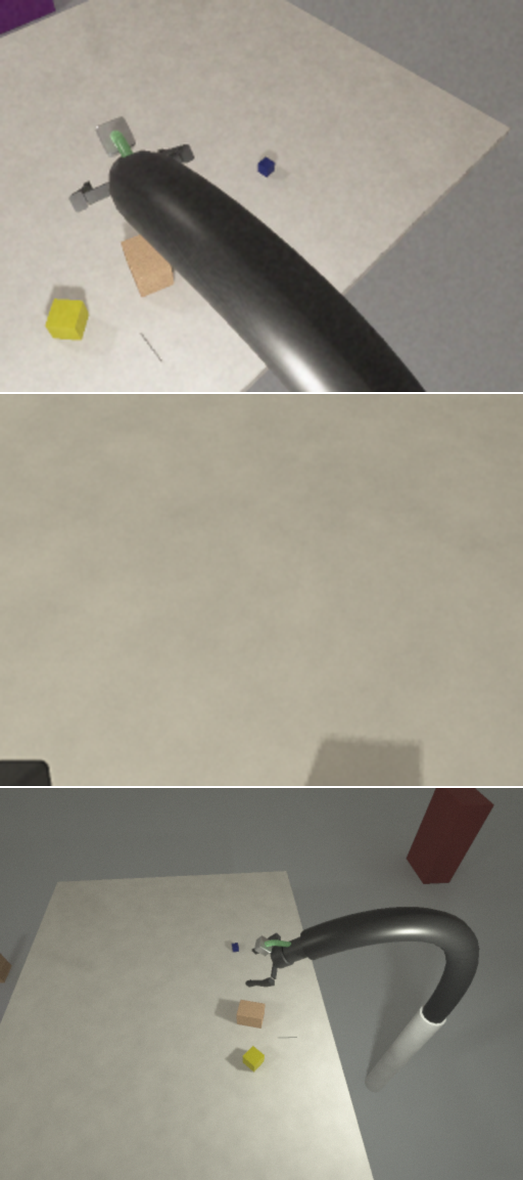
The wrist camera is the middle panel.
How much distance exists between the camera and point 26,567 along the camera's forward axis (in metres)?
0.496

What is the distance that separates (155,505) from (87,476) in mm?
81

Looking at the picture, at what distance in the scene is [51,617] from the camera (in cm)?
46.1

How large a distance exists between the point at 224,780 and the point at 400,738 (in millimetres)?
125

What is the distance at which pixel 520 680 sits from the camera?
0.390 metres

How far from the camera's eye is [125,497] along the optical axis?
0.545 m

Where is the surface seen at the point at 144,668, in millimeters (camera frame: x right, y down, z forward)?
(-86, 60, 425)

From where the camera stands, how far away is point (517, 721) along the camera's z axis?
1.213ft

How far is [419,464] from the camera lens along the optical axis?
55.4 cm

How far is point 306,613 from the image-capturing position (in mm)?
445

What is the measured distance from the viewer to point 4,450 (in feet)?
1.956

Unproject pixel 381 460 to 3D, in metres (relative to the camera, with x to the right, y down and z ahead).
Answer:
(0.127, -0.138, 0.562)

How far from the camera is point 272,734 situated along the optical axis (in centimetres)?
38.2

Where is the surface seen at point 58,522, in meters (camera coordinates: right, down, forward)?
(-0.179, -0.059, 0.528)
